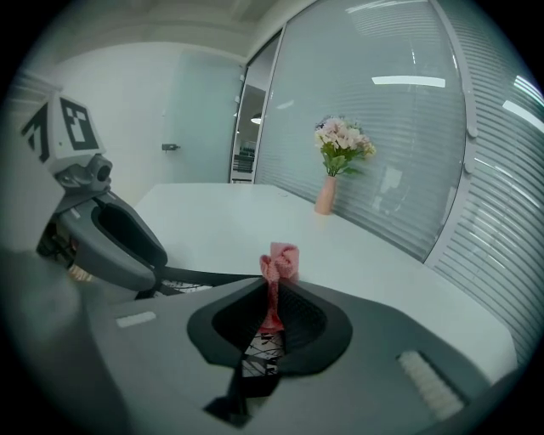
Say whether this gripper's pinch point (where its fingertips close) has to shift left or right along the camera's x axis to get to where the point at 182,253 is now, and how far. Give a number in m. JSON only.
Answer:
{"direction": "left", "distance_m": 0.123}

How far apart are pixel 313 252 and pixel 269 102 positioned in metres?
1.069

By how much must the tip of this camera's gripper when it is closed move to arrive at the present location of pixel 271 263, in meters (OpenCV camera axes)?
(0.005, -0.007, 0.007)

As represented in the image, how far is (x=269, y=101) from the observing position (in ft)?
2.541

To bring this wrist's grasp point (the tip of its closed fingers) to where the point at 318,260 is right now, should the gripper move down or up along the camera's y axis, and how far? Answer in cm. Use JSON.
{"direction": "down", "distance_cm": 2.2}

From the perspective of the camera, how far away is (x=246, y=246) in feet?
0.650

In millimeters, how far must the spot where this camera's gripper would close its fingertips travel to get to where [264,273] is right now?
4

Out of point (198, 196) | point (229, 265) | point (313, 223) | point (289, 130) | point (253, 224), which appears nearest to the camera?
point (229, 265)

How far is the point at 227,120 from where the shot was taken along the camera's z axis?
1.436 meters

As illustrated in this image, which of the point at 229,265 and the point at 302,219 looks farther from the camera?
the point at 302,219

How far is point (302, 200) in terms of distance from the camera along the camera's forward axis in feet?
1.757

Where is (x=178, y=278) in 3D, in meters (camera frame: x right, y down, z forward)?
(-0.104, 0.070, 0.111)

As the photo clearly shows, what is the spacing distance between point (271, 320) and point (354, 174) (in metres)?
0.461

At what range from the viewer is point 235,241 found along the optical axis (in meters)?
0.204

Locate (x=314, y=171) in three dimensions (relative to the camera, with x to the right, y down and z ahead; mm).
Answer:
(176, -188, 533)

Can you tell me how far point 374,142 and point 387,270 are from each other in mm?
373

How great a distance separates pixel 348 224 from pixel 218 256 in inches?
14.57

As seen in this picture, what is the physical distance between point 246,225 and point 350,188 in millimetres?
370

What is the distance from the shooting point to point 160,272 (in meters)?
0.108

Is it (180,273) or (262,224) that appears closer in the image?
(180,273)

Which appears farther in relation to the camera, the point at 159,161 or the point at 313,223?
the point at 159,161

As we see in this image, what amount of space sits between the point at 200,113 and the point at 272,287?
77.15 inches

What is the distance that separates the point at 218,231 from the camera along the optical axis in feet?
0.729

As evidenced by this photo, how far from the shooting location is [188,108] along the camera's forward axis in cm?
111.2

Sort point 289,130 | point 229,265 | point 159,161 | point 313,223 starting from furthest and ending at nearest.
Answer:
1. point 159,161
2. point 289,130
3. point 313,223
4. point 229,265

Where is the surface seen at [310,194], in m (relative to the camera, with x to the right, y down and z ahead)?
(0.165, -0.089, 0.560)

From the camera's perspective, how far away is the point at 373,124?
0.298 metres
